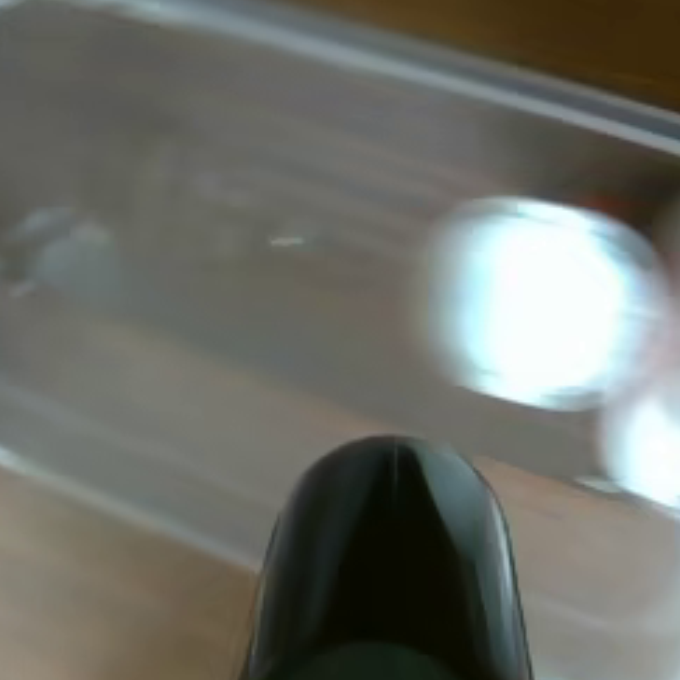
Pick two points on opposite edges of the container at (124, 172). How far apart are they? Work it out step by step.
Actual size ≈ 20.2 cm
Opposite edges: (166, 529), (321, 17)
Apparent size = √((321 - 166)² + (529 - 17)²) = 535 px
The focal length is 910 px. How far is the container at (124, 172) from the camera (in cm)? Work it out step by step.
Distance from the camera = focal length × actual size / apparent size = 910 × 20.2 / 535 = 34.4 cm
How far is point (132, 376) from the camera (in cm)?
35.6
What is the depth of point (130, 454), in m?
0.369
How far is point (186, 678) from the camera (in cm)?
39.8
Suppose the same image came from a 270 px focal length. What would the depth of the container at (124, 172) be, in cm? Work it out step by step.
Distance from the camera = focal length × actual size / apparent size = 270 × 20.2 / 535 = 10.2 cm
